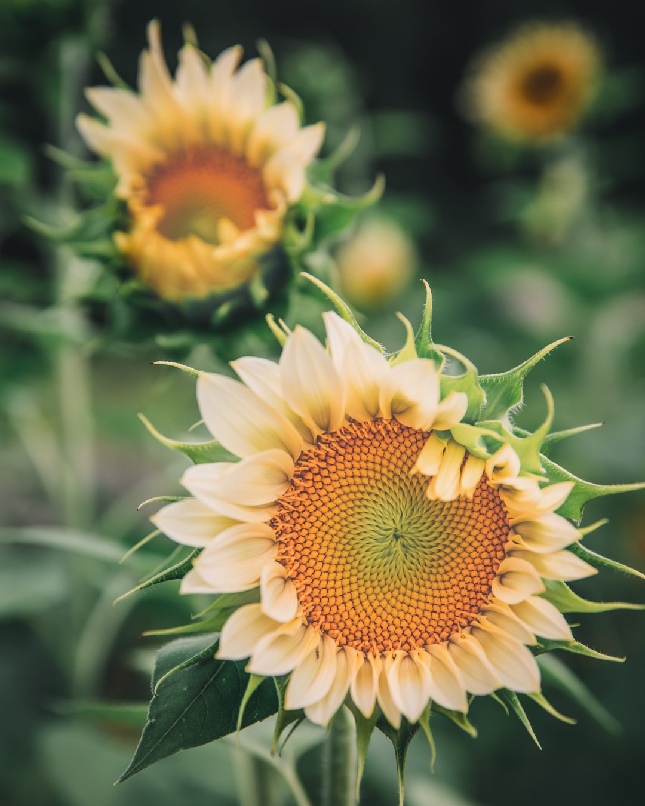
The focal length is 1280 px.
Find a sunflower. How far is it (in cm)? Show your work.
Position in the image: (372, 532)
Edge pixels: (200, 374), (536, 693)
Apparent span = sqrt((536 - 200)**2 + (693 - 374)**2) = 463 px
Actual span ~ 14.6 cm
Distance = focal length * actual span / apparent span = 1280 * 14.6 / 463 = 40.4 cm
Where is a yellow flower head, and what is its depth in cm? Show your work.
Position in the image: (200, 166)
Edge pixels: (189, 43), (208, 294)
Apparent span = sqrt((208 - 189)**2 + (294 - 43)**2) = 252 px
Actual span ~ 11.0 cm
Distance = focal length * actual span / apparent span = 1280 * 11.0 / 252 = 55.9 cm
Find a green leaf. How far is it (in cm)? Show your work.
Position in the image: (196, 701)
Edge pixels: (120, 777), (244, 664)
Apparent span = sqrt((244 - 120)**2 + (777 - 664)**2) = 168 px
Actual span ~ 5.2 cm
Distance = focal length * actual span / apparent span = 1280 * 5.2 / 168 = 39.6 cm
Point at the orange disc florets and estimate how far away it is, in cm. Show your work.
Position in the image: (385, 543)
Edge pixels: (300, 458), (469, 623)
Apparent span = sqrt((469 - 300)**2 + (623 - 458)**2) = 236 px
Actual span ~ 7.7 cm
Distance = focal length * actual span / apparent span = 1280 * 7.7 / 236 = 41.8 cm
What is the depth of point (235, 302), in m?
0.545
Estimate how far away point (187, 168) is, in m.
0.584
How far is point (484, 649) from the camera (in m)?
0.405
